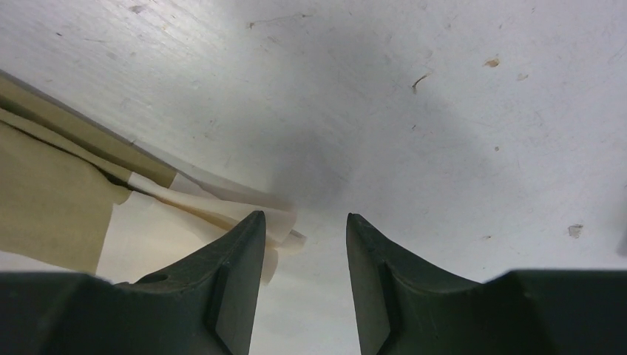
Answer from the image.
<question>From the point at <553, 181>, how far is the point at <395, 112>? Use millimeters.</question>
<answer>99</answer>
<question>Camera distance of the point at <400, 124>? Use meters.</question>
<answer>0.135</answer>
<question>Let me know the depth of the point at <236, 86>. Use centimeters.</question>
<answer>12.0</answer>
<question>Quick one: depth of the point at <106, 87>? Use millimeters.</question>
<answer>116</answer>
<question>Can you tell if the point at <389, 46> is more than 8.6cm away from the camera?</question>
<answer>Yes</answer>
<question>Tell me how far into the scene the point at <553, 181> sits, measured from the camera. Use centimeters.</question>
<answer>16.2</answer>
